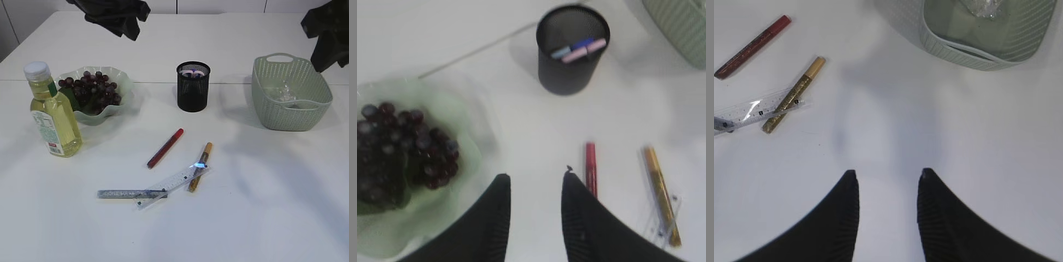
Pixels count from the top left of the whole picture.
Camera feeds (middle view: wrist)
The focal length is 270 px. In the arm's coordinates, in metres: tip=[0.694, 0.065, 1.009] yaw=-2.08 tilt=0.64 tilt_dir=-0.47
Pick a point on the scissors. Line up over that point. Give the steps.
Scissors: pixel (675, 223)
Going straight down, the gripper lands at: (538, 194)
Gap right in the picture ≈ 0.167 m
Gap up in the picture ≈ -0.030 m
Picture right, in the arm's axes = (cos(yaw), sin(yaw)) = (cos(-2.08), sin(-2.08)) = (-0.487, -0.873)
Picture up, in the arm's axes = (-sin(yaw), cos(yaw)) = (0.873, -0.487)
Move = gap right * picture right + gap up * picture up = 0.167 * (-0.487, -0.873) + (-0.030) * (0.873, -0.487) = (-0.108, -0.131) m
Goal = tip + move = (0.694, 0.065) + (-0.108, -0.131) = (0.586, -0.066) m
Length of the move = sqrt((-0.108)^2 + (-0.131)^2) = 0.170 m
Lined up already (within 0.02 m)? 0.170 >= 0.02, so no
